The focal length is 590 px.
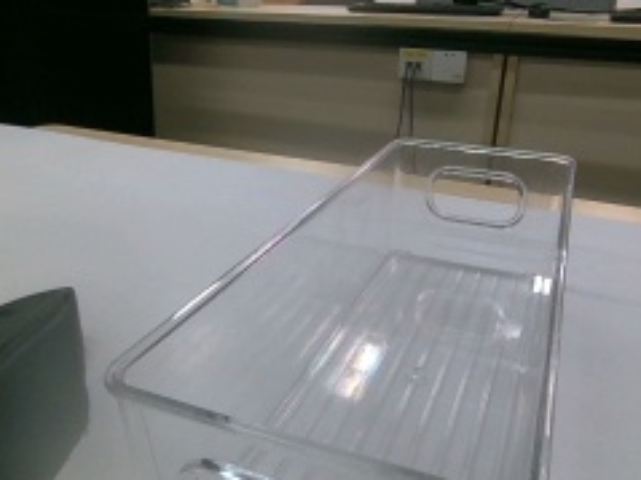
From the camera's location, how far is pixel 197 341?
0.552 feet

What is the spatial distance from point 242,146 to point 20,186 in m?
1.362

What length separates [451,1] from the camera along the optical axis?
178.9 cm

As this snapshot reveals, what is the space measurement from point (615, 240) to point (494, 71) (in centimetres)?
118.3

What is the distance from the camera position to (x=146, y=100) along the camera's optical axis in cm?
148.3

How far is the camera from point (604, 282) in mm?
338

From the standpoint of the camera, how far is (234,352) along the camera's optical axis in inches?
7.53

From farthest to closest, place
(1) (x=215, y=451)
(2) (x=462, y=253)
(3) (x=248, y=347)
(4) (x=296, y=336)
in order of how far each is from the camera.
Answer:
1. (2) (x=462, y=253)
2. (4) (x=296, y=336)
3. (3) (x=248, y=347)
4. (1) (x=215, y=451)

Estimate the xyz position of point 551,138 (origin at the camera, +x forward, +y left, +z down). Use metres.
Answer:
(1.498, -0.587, -0.258)

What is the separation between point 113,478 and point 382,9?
66.15 inches

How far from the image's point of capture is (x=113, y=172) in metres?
0.518

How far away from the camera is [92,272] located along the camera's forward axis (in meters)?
0.345

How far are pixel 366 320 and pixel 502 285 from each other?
0.291 ft

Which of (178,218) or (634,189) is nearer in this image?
(178,218)

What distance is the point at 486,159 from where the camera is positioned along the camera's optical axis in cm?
32.5

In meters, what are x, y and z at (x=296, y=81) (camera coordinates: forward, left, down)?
(1.682, 0.069, -0.449)

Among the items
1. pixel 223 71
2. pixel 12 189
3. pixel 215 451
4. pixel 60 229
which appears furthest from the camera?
pixel 223 71

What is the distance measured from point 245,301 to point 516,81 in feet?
4.740

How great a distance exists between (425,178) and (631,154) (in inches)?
51.86

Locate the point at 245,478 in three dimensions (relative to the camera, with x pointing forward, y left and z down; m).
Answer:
(0.124, 0.016, 0.052)

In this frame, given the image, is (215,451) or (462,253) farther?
(462,253)

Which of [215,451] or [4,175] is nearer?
[215,451]

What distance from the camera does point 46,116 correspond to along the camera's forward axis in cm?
161.5
